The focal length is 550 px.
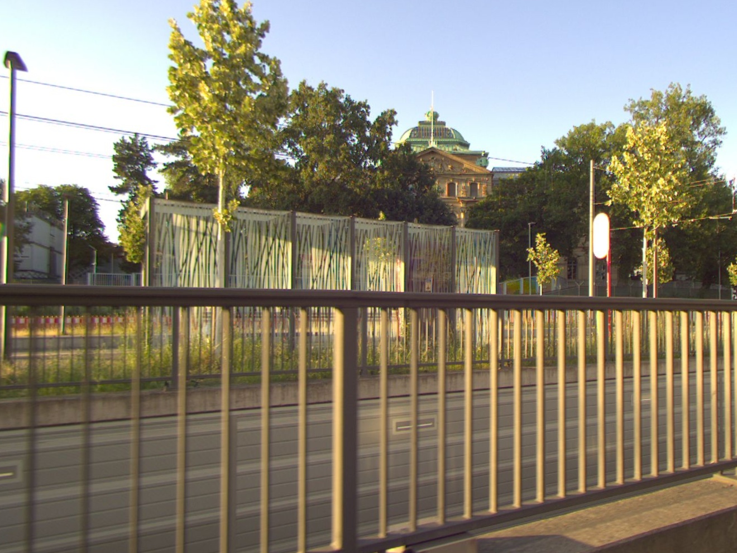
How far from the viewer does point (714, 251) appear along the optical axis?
60.1m

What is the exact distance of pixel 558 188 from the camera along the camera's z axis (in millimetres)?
54015

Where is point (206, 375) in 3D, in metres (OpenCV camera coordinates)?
(-2.15, 1.27, 7.56)

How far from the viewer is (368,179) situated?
52121 mm

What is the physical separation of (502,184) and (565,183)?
10.8 metres

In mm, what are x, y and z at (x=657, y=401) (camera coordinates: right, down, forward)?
(5624, 2326, 10153)

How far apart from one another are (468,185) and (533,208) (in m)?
21.4

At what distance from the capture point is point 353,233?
11007 millimetres

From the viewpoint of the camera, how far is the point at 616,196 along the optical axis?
1326 centimetres

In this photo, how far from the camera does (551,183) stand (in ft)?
179

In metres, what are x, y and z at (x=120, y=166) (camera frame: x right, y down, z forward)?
(-28.80, -12.33, 67.75)

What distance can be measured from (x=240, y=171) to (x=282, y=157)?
0.76m

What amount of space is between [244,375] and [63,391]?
1993mm

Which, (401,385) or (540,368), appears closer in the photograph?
(401,385)

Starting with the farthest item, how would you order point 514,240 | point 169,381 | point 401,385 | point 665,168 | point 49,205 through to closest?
point 49,205
point 514,240
point 665,168
point 401,385
point 169,381

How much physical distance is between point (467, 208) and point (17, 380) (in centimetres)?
6210

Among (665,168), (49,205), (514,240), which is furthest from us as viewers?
(49,205)

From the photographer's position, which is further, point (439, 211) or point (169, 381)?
point (439, 211)

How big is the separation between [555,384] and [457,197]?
7038 cm

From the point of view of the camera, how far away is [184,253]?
9633 millimetres

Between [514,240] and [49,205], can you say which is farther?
[49,205]

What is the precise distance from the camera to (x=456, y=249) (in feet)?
39.5

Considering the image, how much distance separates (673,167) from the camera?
41.7 ft
